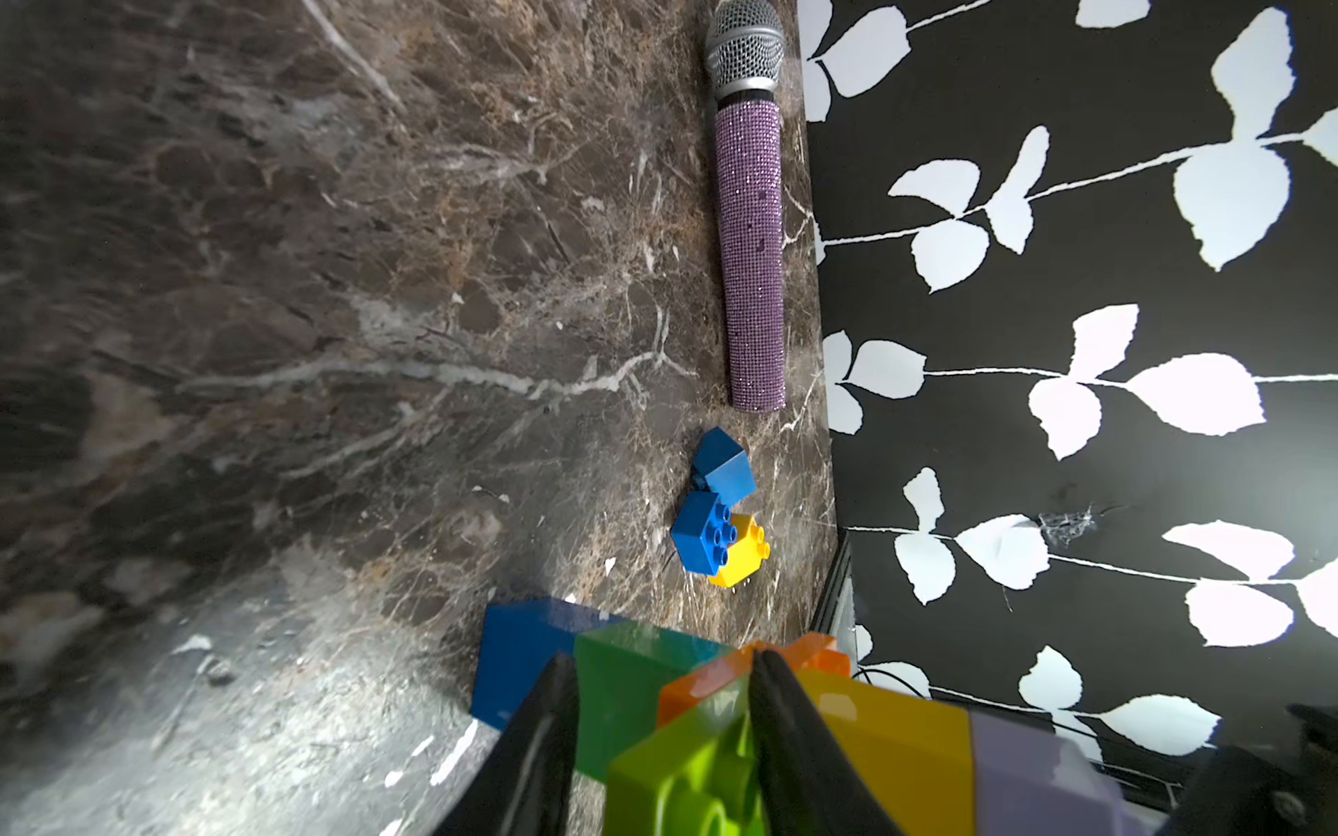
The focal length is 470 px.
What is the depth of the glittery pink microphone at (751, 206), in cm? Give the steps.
Actual span ≈ 4.0 cm
Endpoints: (719, 206), (781, 206)
Apparent span = 781 - 719 = 62 px
Depth = focal length · actual span / apparent span = 470 · 4.0 / 62 = 30.3 cm
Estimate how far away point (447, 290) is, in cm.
14.7
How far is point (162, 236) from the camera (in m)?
0.093
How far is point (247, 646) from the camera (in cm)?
10.3
